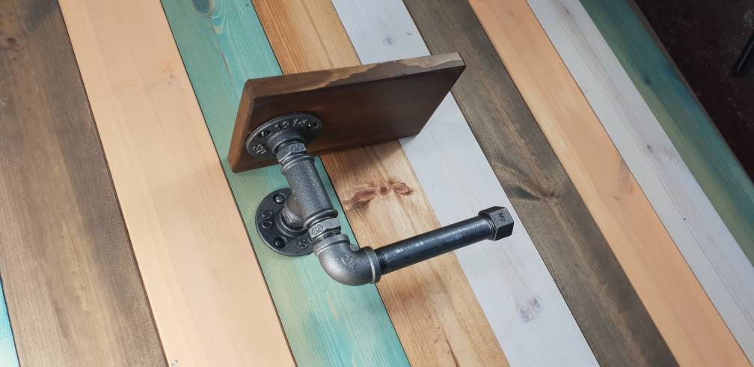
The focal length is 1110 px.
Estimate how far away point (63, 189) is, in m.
0.90
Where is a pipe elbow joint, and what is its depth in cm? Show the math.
Pixel: (348, 261)
Edges: (314, 245), (379, 277)
Size in pixels = √((379 - 314)² + (277 - 245)²) = 72 px
True size ≈ 5.6 cm
Depth = focal length × true size / size in pixels = 1110 × 5.6 / 72 = 86.3 cm
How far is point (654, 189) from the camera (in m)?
1.10
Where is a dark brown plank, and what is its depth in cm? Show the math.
Pixel: (348, 102)
Edges: (237, 125), (463, 69)
Size in pixels = √((463 - 237)² + (125 - 69)²) = 233 px
True size ≈ 19.2 cm
Depth = focal length × true size / size in pixels = 1110 × 19.2 / 233 = 91.5 cm
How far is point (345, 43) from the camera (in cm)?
104.9
